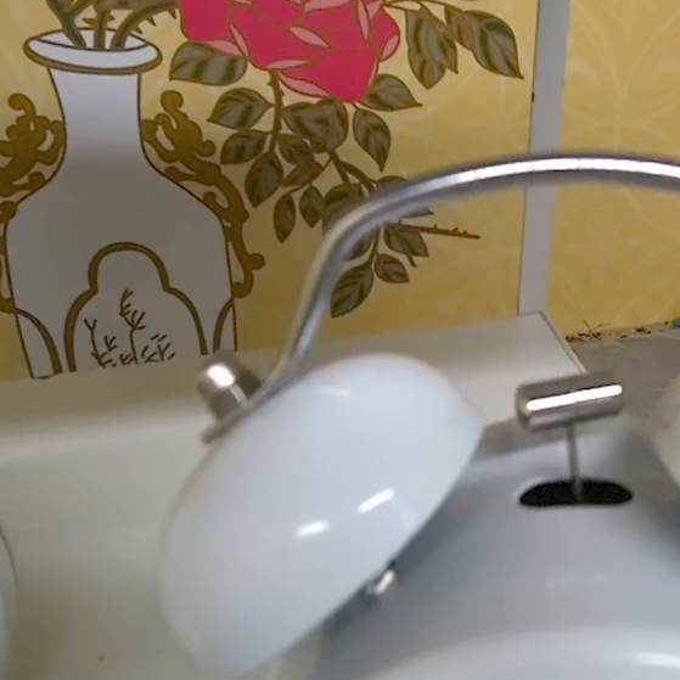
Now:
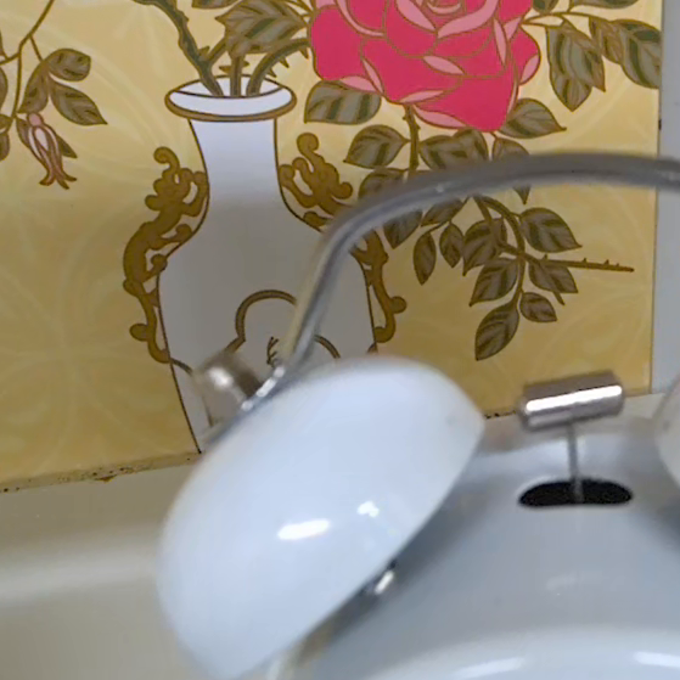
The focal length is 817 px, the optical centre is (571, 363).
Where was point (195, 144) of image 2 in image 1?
[53, 92]
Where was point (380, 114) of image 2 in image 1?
[245, 78]
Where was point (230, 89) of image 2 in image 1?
[93, 41]
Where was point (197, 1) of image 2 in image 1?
out of view
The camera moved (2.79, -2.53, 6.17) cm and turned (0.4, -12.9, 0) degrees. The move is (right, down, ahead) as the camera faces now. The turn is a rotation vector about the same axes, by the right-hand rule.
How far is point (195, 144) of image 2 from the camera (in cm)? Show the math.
Same point in image 1: (53, 92)
Lens distortion: small, but non-square pixels can throw off triangulation
Depth ~ 45.7 cm
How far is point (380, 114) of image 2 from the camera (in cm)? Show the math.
Same point in image 1: (245, 78)
Lens distortion: small, but non-square pixels can throw off triangulation
Depth ~ 47.1 cm
